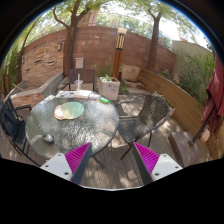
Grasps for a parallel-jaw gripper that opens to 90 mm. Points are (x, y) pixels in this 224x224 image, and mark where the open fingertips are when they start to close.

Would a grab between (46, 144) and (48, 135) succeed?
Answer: Yes

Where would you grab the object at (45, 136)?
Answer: [[48, 146], [51, 134]]

